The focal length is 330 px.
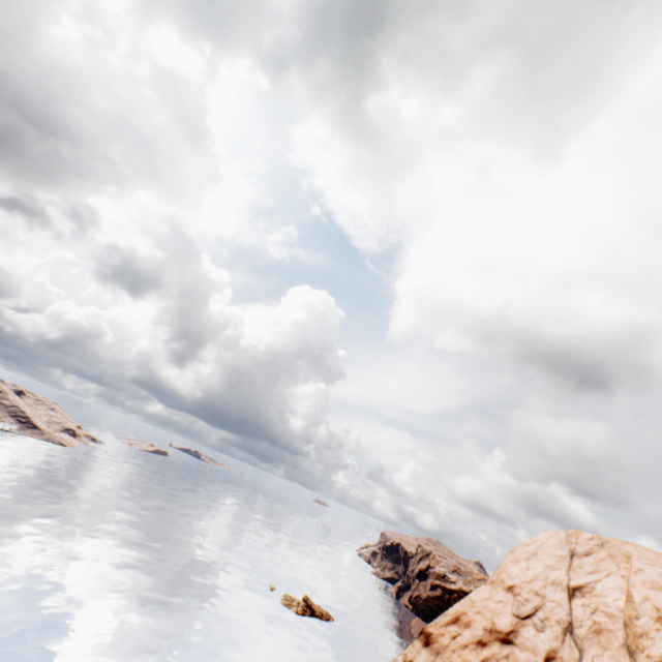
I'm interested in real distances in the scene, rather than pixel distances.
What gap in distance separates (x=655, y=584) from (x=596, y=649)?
24.6ft

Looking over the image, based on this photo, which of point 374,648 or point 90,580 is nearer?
point 90,580

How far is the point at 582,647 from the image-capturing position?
93.2 feet

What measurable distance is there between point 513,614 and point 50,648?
151 feet

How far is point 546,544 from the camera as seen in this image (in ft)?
131

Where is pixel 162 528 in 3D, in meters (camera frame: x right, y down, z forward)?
(-37.90, 44.43, 74.62)

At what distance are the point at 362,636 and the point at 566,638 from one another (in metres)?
43.9

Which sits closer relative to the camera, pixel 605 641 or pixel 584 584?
pixel 605 641

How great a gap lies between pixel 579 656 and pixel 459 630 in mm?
13286

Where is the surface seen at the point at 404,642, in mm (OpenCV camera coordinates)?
(14593, 61537, 65312)

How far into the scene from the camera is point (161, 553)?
2403 inches

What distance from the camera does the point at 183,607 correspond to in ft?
153

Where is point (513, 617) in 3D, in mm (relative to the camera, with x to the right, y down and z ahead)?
(19529, 30593, 35406)

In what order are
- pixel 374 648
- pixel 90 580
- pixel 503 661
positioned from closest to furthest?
pixel 503 661 < pixel 90 580 < pixel 374 648

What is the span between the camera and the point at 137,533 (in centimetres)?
6581

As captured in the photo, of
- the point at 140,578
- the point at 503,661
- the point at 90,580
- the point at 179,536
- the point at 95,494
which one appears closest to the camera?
the point at 503,661

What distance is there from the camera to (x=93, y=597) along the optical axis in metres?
40.8

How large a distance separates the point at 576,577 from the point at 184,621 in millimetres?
47174

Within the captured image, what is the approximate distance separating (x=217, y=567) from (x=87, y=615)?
1256 inches

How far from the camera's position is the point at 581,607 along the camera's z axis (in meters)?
31.1

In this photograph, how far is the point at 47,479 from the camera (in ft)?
248

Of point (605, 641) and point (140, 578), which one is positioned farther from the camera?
point (140, 578)

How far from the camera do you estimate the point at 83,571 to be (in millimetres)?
45375
